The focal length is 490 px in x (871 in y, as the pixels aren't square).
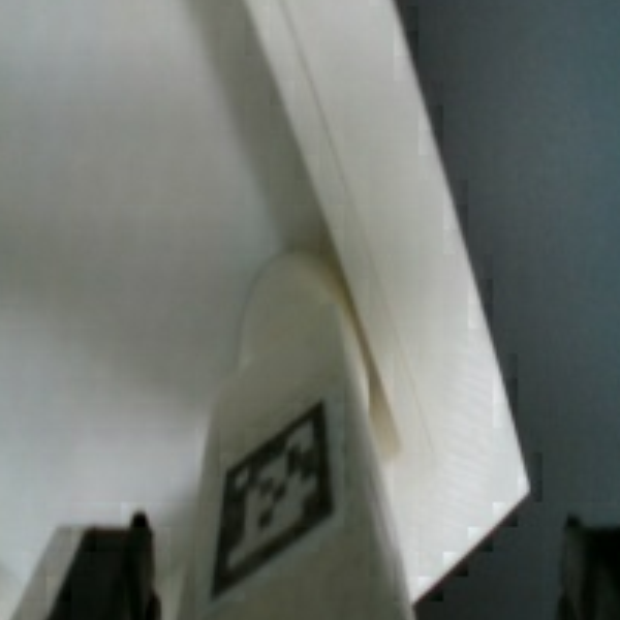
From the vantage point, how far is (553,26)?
0.437 ft

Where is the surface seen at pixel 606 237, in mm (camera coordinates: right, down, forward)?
(90, -12, 146)

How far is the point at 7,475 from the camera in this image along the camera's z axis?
0.145 m

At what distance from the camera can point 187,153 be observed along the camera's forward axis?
12.9cm

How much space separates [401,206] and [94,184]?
0.079 m

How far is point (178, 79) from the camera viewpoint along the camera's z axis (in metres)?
0.125

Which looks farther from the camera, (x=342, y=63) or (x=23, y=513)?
(x=23, y=513)

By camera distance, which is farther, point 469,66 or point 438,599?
point 438,599

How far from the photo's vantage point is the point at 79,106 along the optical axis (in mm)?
125

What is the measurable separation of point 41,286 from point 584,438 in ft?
0.547

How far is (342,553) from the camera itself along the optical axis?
65 millimetres

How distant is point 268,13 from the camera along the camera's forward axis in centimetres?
10.0

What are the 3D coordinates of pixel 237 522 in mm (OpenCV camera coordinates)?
(-12, 19, 80)

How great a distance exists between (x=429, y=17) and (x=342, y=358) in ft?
0.222

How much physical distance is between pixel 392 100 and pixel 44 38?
0.085 meters

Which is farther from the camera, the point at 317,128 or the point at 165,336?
the point at 165,336

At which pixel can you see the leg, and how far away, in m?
(292, 469), 0.080 m

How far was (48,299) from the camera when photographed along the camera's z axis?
0.442 ft
